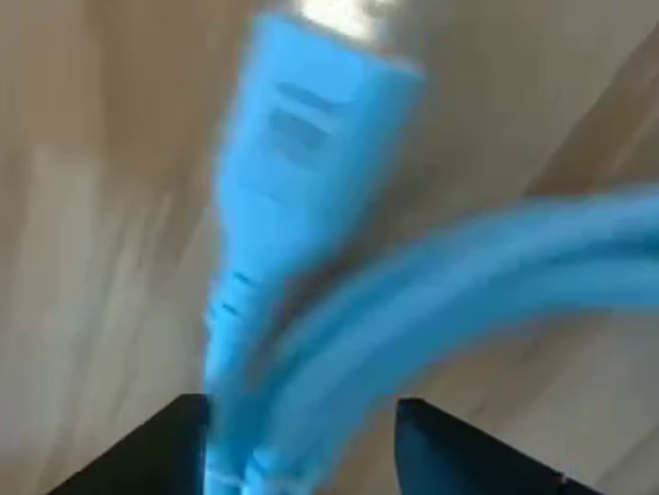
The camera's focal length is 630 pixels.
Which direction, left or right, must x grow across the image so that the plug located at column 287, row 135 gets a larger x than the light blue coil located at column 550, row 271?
Left
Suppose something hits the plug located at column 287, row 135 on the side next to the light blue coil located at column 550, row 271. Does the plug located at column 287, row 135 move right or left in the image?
Left
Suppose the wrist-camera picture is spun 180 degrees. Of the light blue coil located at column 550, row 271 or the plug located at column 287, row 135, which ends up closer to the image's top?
The light blue coil
